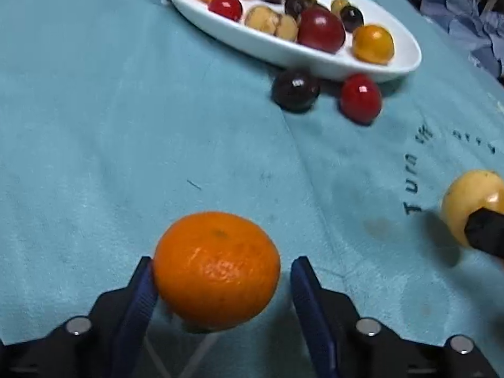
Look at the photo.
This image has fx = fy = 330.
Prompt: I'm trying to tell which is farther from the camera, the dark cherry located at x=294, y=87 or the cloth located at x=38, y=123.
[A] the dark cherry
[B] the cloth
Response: A

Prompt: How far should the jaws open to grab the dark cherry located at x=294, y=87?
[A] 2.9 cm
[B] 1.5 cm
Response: A

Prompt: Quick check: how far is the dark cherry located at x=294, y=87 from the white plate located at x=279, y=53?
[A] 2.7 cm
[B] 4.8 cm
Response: A

